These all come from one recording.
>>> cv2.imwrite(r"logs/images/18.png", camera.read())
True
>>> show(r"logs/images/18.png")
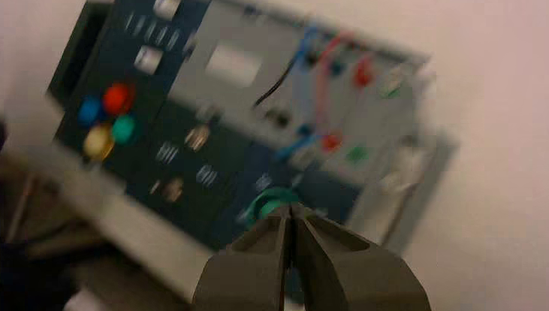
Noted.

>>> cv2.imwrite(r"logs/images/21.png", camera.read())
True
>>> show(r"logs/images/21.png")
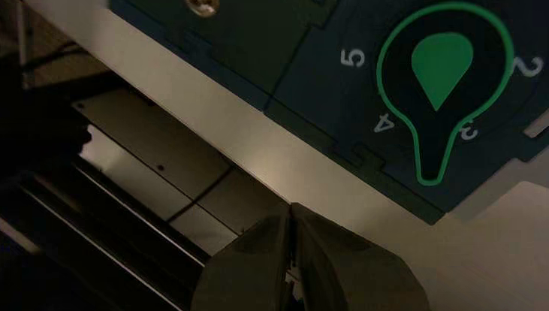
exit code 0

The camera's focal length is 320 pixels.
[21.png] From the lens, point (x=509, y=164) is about 139 mm away.
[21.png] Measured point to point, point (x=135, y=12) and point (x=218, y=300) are 165 mm apart.
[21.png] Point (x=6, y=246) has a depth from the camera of 289 mm.
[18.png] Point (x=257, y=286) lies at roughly 73 mm from the camera.
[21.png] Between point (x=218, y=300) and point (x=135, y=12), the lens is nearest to point (x=218, y=300).
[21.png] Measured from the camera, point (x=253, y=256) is 87 mm away.
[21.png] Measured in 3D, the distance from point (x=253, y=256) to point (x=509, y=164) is 123 mm.
